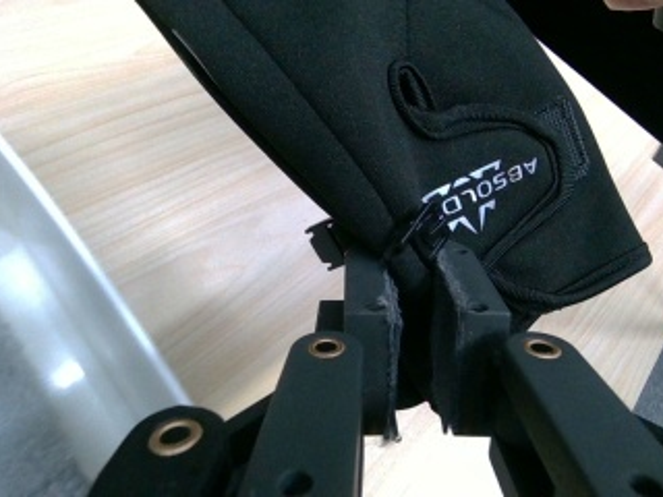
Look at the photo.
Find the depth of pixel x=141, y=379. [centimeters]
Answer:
22.9 centimeters
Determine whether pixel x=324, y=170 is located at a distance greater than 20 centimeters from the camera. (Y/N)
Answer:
N
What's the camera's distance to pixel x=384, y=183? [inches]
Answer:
3.3 inches
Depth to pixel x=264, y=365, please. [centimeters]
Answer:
24.6 centimeters
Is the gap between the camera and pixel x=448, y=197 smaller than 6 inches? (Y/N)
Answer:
Y
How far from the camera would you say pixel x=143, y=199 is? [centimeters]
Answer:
28.0 centimeters
